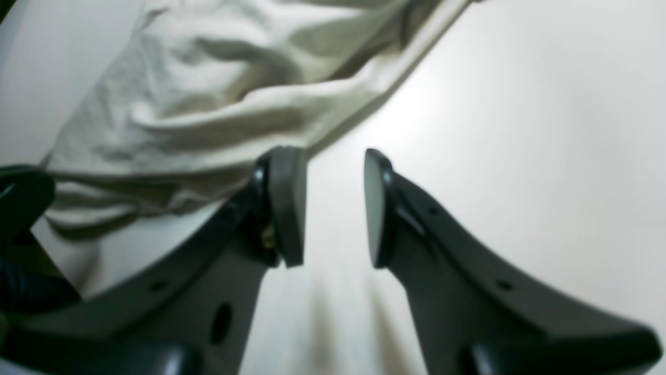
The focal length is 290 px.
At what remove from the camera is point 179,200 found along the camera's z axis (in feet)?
0.673

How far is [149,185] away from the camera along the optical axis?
0.668 feet

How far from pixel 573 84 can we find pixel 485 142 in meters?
0.063

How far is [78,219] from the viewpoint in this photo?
21.4 cm

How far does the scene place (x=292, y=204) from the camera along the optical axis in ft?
0.279

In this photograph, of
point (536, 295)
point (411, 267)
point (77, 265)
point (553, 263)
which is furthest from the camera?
point (77, 265)

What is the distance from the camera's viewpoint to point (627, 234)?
15.6 centimetres

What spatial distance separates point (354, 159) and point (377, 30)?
85 millimetres

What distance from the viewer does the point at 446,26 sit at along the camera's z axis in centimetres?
19.4

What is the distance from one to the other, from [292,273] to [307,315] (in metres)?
0.027

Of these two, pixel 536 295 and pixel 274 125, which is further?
pixel 274 125

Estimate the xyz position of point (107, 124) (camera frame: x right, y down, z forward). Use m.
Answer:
(-0.161, -0.045, 0.201)

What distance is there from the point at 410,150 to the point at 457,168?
0.031 metres

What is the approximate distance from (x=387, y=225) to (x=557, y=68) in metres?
0.174

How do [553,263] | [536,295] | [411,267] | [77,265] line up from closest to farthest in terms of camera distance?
[536,295]
[411,267]
[553,263]
[77,265]

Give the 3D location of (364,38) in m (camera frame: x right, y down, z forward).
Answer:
(0.020, -0.097, 0.186)

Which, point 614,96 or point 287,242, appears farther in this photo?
point 614,96

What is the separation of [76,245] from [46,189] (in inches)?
3.43

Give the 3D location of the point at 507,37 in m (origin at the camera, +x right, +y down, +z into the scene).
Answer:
(0.113, -0.098, 0.185)

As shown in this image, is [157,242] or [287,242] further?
[157,242]

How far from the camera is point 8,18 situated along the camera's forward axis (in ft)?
1.039

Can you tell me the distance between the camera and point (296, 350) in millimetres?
178

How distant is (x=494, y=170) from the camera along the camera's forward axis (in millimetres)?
174
